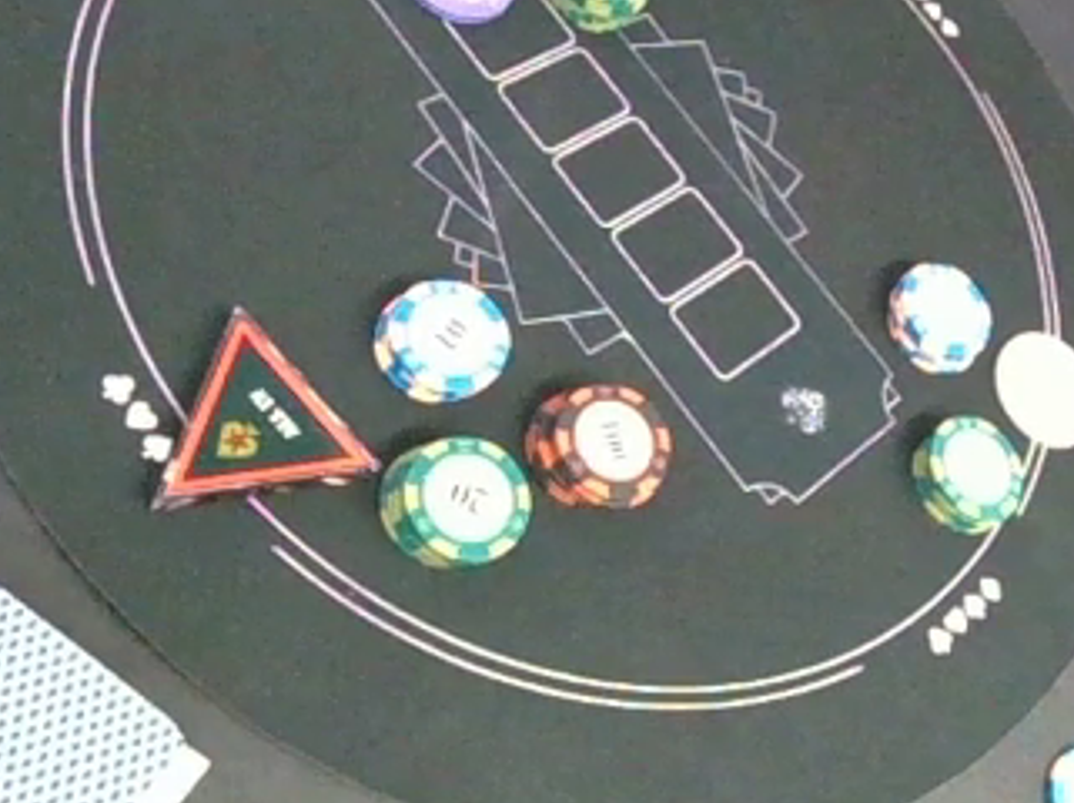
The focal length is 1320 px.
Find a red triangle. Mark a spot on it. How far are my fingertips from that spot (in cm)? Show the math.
Where the fingertips would meet: at (553, 797), depth ≈ 9.6 cm
Red triangle: at (262, 433), depth ≈ 39.6 cm
Ahead = object depth - fingertip depth = 39.6 - 9.6 = 30.0 cm
Right of the fingertips ≈ -8.6 cm
Down from the fingertips ≈ -0.6 cm
Distance = √(ahead² + right² + down²) = √(30.0² + (-8.6)² + (-0.6)²) = 31.2 cm
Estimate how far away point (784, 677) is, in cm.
43.5
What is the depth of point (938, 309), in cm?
50.8
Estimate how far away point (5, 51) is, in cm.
43.1
